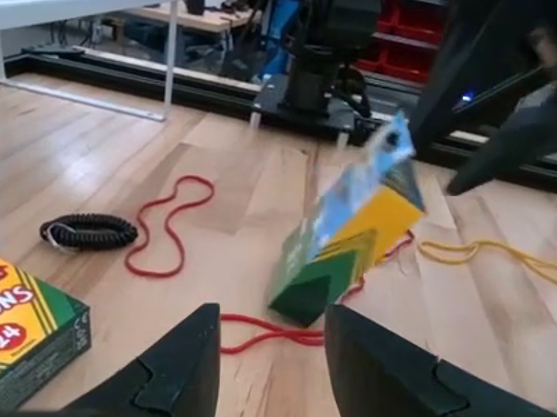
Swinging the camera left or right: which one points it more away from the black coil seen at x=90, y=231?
Right
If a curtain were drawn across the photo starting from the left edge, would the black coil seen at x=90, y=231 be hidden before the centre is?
Yes
